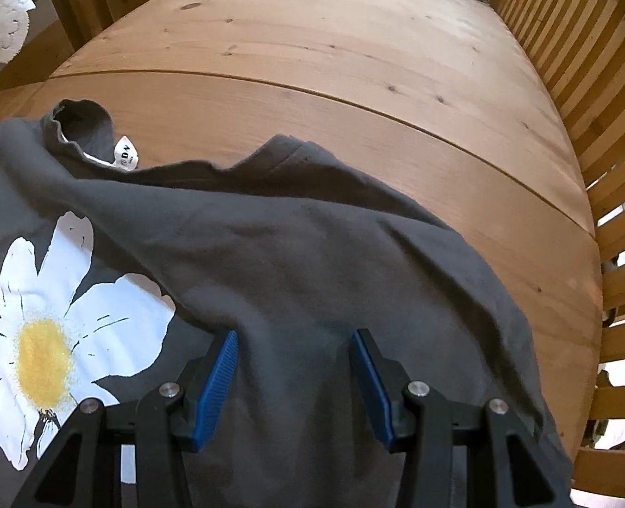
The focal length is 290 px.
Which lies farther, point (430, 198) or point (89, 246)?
point (430, 198)

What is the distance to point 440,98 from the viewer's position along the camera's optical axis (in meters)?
0.203

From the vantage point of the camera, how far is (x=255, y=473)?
0.306 feet

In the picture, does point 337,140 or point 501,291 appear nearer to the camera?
point 501,291

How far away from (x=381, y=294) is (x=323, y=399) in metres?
0.052

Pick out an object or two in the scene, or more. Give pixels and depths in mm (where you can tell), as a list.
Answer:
- dark grey T-shirt (314,252): 124 mm
- slatted wooden rail (606,136)
- wooden table (314,44): 216 mm

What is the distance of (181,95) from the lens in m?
0.178

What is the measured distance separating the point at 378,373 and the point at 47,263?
183mm

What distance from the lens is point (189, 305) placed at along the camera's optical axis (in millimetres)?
117

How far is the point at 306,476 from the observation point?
95mm

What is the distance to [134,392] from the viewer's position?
101 millimetres

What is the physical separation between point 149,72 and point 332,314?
25.9 centimetres

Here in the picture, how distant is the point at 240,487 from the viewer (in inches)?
3.51

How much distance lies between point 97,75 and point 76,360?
0.931 ft

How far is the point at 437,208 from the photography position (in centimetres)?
16.0

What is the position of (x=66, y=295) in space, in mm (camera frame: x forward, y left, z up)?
(111, 134, -22)

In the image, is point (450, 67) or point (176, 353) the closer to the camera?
point (176, 353)

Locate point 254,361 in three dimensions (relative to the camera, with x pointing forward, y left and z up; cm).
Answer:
(11.0, 2.4, -4.5)
